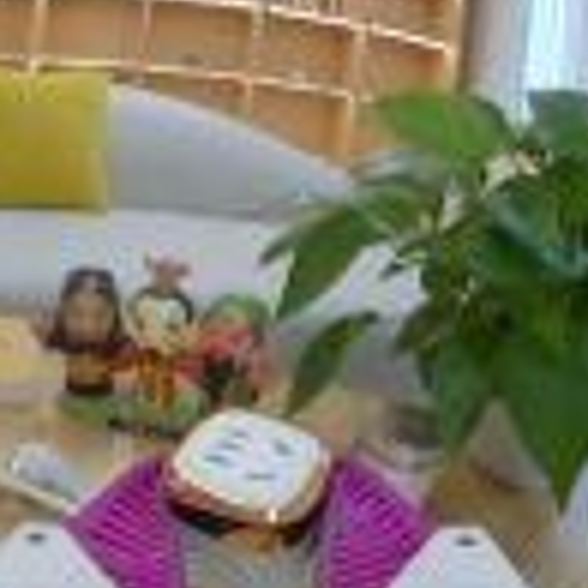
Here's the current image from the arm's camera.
**what depth is the surface at x=171, y=63 at
Give it in meters. No need to be exact. Return JSON.**
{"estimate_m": 2.5}

**Estimate the distance from the camera to the surface at x=117, y=243. Give it in meters. No need to be exact. Return JSON.**
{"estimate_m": 1.0}

**How far away from the viewer does the surface at x=177, y=57 sit, in meters? No need to be exact. Return JSON.**
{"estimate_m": 2.5}

**Of the two, the surface at x=531, y=81 and the surface at x=519, y=405, which is closest to the camera? Return JSON.**
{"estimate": "surface at x=519, y=405"}

**Camera-to-surface at x=561, y=75 range, in meters? No need to be exact. Return JSON.**
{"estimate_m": 2.4}

